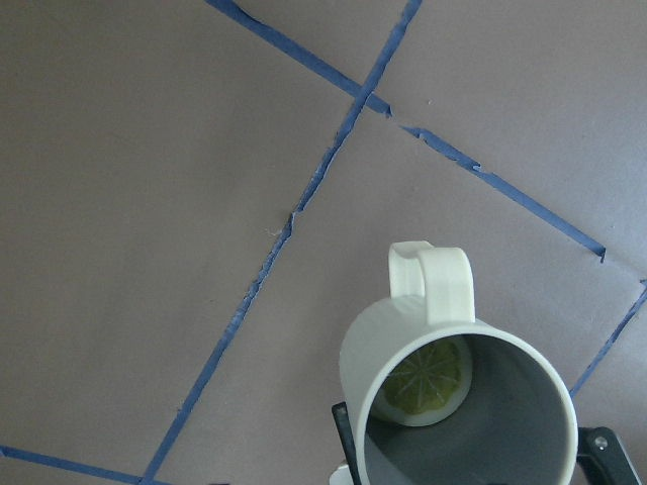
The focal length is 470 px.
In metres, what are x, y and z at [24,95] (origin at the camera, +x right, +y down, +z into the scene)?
(-0.199, -0.100, 0.311)

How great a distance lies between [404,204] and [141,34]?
238mm

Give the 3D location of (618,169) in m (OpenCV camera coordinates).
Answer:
(0.283, -0.073, 0.451)

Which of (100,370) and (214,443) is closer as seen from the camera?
(100,370)

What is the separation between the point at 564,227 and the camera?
0.457 m

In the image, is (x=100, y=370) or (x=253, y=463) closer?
(x=100, y=370)

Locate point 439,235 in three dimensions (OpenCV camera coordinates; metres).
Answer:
(0.104, -0.008, 0.426)

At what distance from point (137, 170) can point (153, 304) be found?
110mm

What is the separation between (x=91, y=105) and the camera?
32.3 cm

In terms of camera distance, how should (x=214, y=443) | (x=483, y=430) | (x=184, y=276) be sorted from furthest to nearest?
(x=214, y=443), (x=184, y=276), (x=483, y=430)

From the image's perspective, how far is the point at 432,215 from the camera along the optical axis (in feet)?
1.368

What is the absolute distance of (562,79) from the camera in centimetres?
40.3

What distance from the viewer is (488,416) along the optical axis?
211mm

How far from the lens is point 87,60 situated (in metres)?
0.313

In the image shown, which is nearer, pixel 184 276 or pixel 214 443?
pixel 184 276

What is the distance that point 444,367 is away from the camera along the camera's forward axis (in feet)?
0.733

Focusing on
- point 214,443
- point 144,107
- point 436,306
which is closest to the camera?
point 436,306

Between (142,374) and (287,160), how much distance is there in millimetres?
220

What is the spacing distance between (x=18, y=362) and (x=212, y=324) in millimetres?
152

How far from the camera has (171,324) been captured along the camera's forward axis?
15.42 inches

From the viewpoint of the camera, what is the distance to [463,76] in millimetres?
380

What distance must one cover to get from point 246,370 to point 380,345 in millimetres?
269

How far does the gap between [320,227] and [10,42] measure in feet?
0.815
